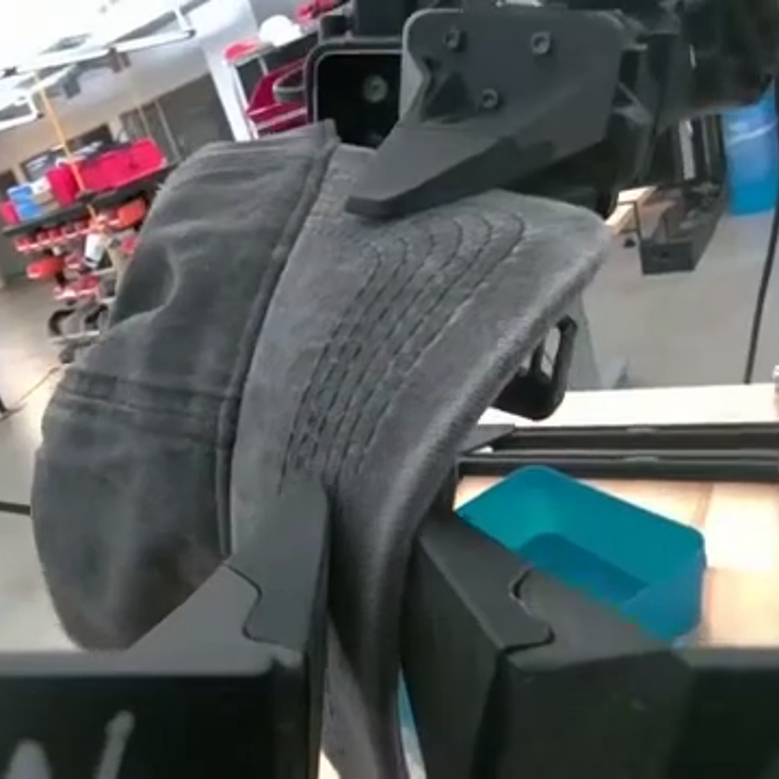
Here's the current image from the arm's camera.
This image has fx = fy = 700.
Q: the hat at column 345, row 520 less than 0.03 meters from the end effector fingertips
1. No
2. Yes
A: 2. Yes
